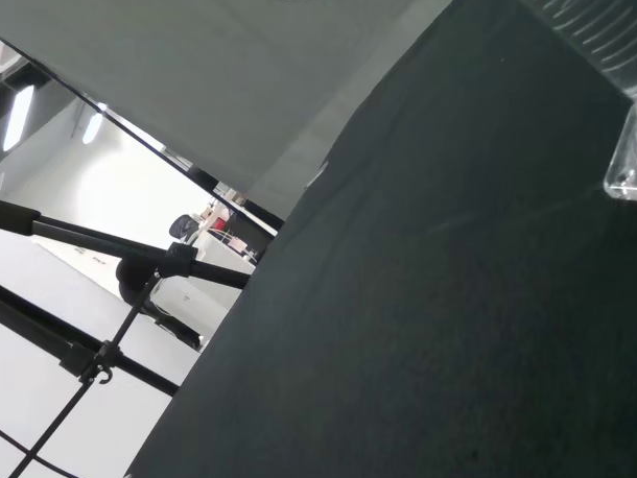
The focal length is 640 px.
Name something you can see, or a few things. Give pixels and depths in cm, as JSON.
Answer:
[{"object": "graduated cylinder", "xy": [597, 37], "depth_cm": 13.1}]

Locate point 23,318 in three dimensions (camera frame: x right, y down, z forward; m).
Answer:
(-0.360, 0.098, 0.785)

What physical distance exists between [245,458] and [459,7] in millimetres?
515

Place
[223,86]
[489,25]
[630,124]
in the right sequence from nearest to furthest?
[630,124]
[489,25]
[223,86]

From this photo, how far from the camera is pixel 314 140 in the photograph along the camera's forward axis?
7.421 ft

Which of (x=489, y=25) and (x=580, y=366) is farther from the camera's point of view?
(x=489, y=25)

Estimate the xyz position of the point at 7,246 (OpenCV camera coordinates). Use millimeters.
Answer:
(-1427, 36, 2959)

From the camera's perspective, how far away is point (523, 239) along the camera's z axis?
18.8cm

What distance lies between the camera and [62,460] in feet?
7.18

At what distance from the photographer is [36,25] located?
83.74 inches

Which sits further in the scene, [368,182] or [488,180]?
[368,182]

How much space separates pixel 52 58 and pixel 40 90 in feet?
17.32

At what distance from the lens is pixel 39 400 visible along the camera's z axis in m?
2.26

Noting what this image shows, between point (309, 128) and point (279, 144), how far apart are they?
17.0 centimetres

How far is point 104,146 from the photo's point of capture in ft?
21.98

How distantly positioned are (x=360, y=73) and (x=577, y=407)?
192.4cm

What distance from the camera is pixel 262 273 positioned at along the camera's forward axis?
611 millimetres

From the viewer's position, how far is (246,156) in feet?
8.08
